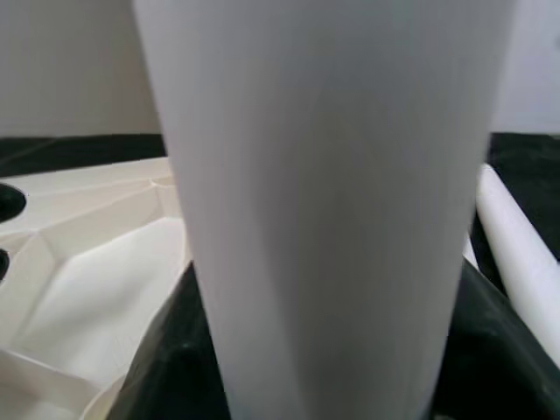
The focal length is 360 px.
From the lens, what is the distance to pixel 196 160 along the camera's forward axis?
49 mm

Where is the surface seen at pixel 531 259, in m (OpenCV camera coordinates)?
(0.158, 0.034, 0.222)

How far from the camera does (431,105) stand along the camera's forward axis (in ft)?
0.142

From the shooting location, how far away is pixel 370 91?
0.041 m

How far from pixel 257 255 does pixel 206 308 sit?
1.6cm

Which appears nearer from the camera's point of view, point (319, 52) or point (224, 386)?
point (319, 52)

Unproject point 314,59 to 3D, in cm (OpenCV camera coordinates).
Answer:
(0.4, -1.6, 3.9)

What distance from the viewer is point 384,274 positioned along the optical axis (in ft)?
0.166

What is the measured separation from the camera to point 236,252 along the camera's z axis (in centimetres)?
5.1

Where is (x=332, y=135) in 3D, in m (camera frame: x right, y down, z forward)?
(0.006, -0.008, 0.042)

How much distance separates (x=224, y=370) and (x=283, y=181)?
35 mm

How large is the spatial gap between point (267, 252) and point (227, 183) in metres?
0.011

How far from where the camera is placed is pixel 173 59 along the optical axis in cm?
4.5

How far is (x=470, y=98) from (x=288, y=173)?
0.026 metres

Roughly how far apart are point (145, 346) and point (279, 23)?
0.053 m

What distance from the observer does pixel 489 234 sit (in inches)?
10.82

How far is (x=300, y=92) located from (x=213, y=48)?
0.037 feet

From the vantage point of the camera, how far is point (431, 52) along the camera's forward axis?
0.133ft

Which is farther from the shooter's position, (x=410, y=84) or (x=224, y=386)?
(x=224, y=386)

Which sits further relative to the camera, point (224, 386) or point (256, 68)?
point (224, 386)

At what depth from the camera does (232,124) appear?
0.144 feet
